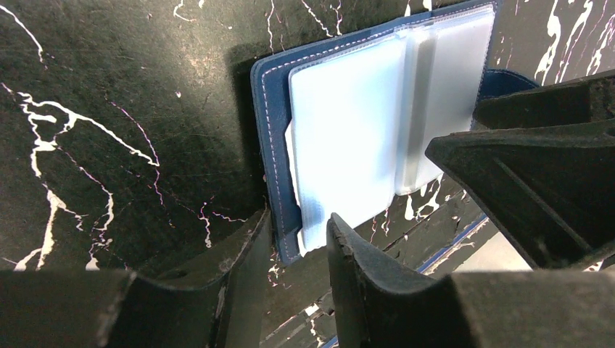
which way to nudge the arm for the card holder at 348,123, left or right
In this image, the card holder at 348,123 sits on the gripper's right.
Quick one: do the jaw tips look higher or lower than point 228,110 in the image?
The jaw tips are lower in the image.
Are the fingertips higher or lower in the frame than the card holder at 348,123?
The fingertips are lower in the frame.
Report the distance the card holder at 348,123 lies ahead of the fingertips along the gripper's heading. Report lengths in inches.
For the fingertips to be even with the card holder at 348,123, the arm must advance 0.9 in.
